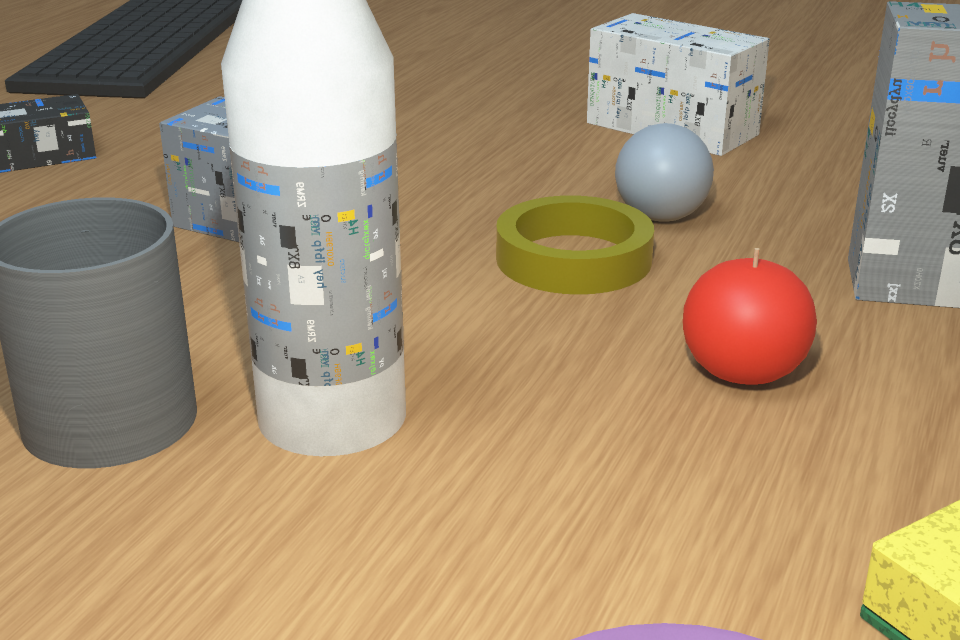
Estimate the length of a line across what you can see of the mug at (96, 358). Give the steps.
True span ≈ 13.6 cm
Edges: (76, 199), (110, 466)
Apparent span = √((110 - 76)² + (466 - 199)²) = 269 px
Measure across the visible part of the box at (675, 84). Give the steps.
True span ≈ 14.2 cm
Edges: (589, 68), (762, 100)
Apparent span = √((762 - 589)² + (100 - 68)²) = 176 px
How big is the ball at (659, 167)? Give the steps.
True span ≈ 6.4 cm
Edges: (624, 146), (706, 196)
Apparent span = √((706 - 624)² + (196 - 146)²) = 96 px
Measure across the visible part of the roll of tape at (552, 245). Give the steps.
True span ≈ 9.7 cm
Edges: (496, 245), (652, 245)
Apparent span = 652 - 496 = 156 px
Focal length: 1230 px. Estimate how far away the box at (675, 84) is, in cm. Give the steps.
Distance from the camera = focal length · true span / apparent span = 1230 · 14.2 / 176 = 99.2 cm
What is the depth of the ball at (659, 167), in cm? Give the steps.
Distance from the camera = focal length · true span / apparent span = 1230 · 6.4 / 96 = 82.0 cm
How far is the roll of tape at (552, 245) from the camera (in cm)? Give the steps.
Distance from the camera = focal length · true span / apparent span = 1230 · 9.7 / 156 = 76.5 cm
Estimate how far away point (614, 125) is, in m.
1.02
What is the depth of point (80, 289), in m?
0.55
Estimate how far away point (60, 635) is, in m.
0.49
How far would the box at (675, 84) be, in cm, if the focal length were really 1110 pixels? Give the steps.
Distance from the camera = focal length · true span / apparent span = 1110 · 14.2 / 176 = 89.6 cm
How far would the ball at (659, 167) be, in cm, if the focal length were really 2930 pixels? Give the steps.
Distance from the camera = focal length · true span / apparent span = 2930 · 6.4 / 96 = 195.3 cm
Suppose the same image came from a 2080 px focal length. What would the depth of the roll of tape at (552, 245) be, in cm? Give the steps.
Distance from the camera = focal length · true span / apparent span = 2080 · 9.7 / 156 = 129.3 cm
